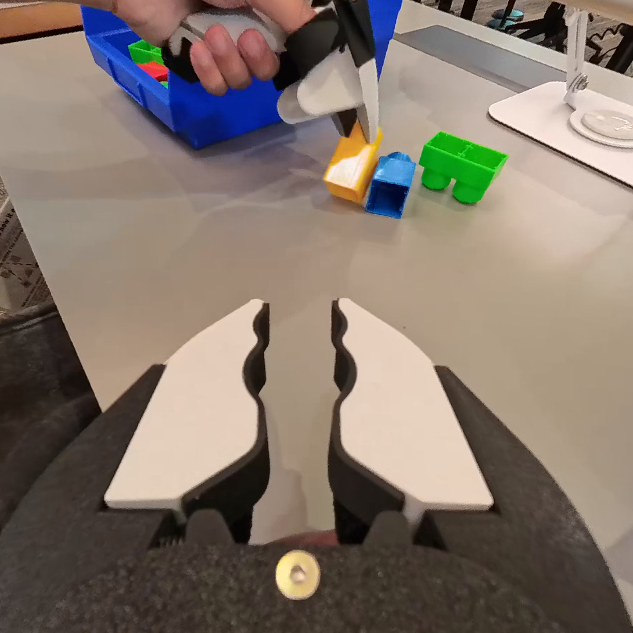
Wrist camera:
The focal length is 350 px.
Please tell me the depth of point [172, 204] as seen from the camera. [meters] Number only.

0.311

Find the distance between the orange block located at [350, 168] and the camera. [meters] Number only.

0.298

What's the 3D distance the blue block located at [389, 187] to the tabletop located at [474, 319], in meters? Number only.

0.142

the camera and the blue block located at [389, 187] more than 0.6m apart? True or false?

false

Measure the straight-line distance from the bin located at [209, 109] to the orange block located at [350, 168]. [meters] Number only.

0.157

